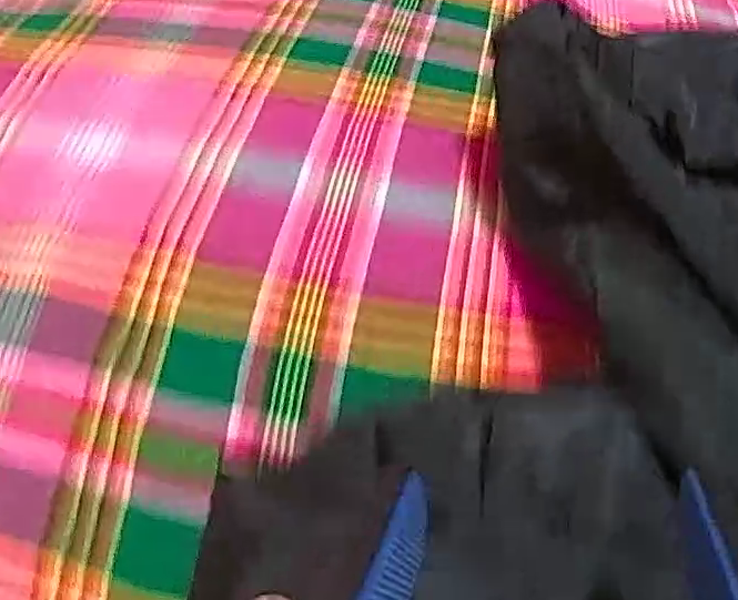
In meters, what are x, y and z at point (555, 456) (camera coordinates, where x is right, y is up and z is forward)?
(0.057, -0.050, 0.205)

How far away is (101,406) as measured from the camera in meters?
0.258

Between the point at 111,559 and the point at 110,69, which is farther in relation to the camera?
the point at 110,69

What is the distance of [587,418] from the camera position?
213 millimetres

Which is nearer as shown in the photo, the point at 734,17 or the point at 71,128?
the point at 71,128

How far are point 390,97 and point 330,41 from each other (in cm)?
6.3

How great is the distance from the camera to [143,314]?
11.09 inches

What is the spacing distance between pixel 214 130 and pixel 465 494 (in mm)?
235

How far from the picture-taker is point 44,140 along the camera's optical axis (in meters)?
0.336

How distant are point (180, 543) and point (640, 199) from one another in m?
0.215

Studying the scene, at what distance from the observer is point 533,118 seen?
272 millimetres

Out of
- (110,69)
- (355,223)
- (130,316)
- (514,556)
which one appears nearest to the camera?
(514,556)

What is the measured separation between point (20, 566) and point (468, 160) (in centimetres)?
28.0

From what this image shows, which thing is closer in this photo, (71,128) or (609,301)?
(609,301)

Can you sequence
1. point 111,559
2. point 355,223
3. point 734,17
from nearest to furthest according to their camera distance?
1. point 111,559
2. point 355,223
3. point 734,17

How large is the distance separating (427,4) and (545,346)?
265mm

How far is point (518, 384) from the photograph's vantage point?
273mm

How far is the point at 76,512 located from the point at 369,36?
0.312 metres

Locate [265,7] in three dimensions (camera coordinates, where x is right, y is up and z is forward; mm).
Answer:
(-75, 187, 415)

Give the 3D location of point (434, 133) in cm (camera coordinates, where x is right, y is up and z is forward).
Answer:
(3.3, 8.8, 35.3)

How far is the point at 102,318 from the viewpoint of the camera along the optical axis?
0.916 ft

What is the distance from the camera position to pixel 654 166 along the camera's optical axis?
24.3 centimetres

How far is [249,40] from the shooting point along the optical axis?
39.2 centimetres
